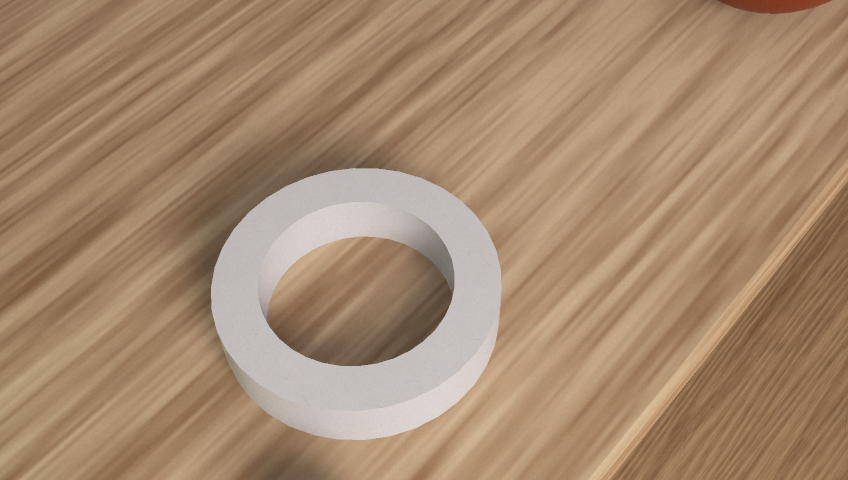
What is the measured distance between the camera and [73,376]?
39.3 centimetres

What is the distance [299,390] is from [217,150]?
0.480 ft

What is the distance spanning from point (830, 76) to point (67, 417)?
37.3cm

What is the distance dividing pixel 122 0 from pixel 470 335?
27.9 centimetres

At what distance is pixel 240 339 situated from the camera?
374mm

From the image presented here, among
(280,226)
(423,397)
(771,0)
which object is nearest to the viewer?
(423,397)

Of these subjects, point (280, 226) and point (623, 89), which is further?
point (623, 89)

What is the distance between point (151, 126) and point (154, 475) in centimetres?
17.5

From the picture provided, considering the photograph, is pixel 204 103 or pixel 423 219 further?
pixel 204 103

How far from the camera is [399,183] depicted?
41.6 cm

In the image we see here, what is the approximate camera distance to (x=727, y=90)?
47.6 centimetres

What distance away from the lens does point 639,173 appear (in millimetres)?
447

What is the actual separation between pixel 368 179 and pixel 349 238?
0.029 metres

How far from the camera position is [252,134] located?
0.466 m

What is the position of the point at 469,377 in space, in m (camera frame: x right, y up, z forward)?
(0.017, -0.052, 0.378)

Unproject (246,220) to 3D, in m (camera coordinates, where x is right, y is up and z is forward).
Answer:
(-0.072, 0.008, 0.406)

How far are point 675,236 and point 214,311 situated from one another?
0.635 ft

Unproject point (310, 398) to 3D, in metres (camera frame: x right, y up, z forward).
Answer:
(-0.040, -0.056, 0.359)

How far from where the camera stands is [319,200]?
16.20 inches

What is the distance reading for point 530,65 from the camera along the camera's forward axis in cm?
48.8

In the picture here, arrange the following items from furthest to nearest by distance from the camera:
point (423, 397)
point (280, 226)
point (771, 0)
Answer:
point (771, 0) → point (280, 226) → point (423, 397)

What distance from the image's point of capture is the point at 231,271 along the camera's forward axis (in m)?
0.392

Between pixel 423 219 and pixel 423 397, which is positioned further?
pixel 423 219
